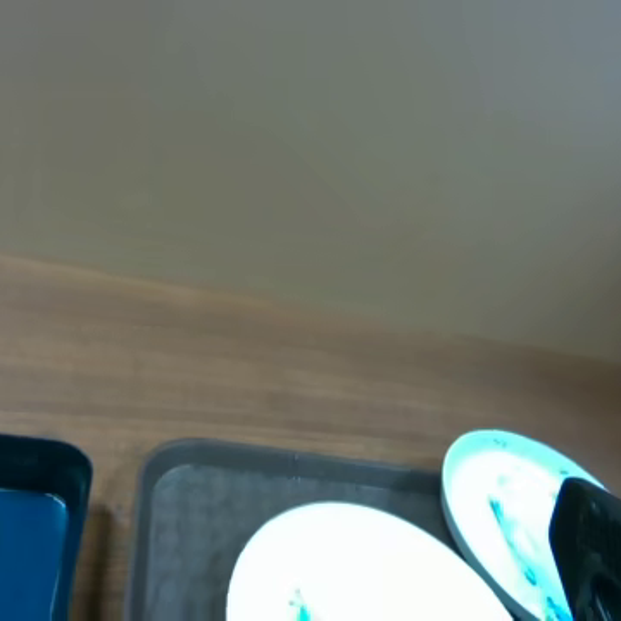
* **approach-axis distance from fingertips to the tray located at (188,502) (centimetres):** 21
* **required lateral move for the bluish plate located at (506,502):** right
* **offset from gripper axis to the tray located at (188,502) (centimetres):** 6 left, 21 down
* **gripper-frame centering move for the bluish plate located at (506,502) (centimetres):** 19 right, 27 down
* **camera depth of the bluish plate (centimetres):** 45
